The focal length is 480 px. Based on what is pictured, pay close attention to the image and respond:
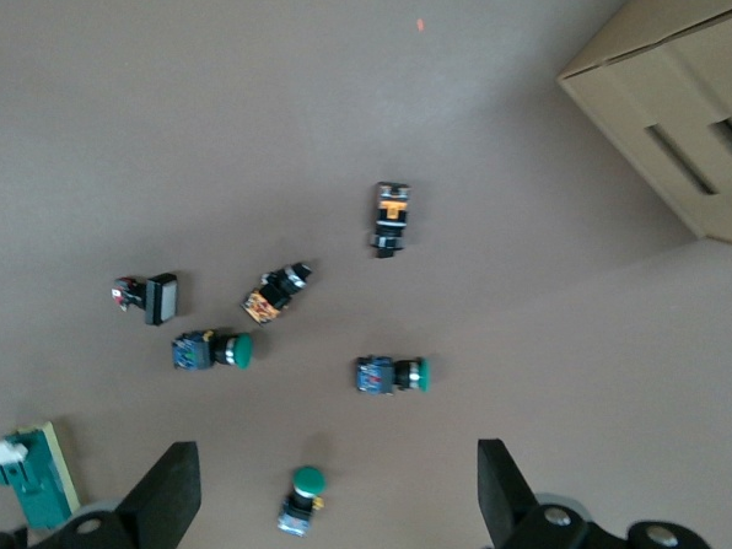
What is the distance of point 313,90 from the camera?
47.2 centimetres

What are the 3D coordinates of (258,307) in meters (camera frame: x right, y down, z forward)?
(-0.112, 0.035, 0.499)

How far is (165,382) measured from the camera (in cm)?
54.5

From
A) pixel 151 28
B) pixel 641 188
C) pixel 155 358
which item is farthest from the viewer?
pixel 155 358

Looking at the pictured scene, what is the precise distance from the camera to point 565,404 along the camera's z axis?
560 mm

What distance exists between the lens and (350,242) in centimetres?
51.0

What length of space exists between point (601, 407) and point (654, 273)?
0.169 metres

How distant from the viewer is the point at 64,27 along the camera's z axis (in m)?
0.456

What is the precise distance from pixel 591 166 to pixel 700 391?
1.010 ft

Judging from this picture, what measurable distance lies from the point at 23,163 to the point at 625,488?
78.5 centimetres

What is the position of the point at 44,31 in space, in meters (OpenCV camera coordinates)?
(-0.309, -0.234, 0.456)

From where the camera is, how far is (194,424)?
0.558 meters

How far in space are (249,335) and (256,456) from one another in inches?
6.15

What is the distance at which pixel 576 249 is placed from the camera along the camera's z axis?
51.5cm

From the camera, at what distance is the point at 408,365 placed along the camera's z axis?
1.726 feet

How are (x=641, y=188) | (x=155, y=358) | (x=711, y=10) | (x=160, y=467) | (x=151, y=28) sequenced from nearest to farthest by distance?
(x=160, y=467) → (x=711, y=10) → (x=151, y=28) → (x=641, y=188) → (x=155, y=358)

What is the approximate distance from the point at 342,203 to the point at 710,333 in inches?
17.67

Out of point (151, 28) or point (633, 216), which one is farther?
point (633, 216)

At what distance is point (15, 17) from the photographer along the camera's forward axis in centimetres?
45.3

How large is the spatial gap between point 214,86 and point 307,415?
1.221ft

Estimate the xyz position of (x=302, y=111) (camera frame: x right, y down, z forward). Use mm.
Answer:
(-63, -164, 477)

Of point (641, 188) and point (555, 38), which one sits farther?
point (641, 188)

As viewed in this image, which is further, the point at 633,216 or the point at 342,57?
the point at 633,216
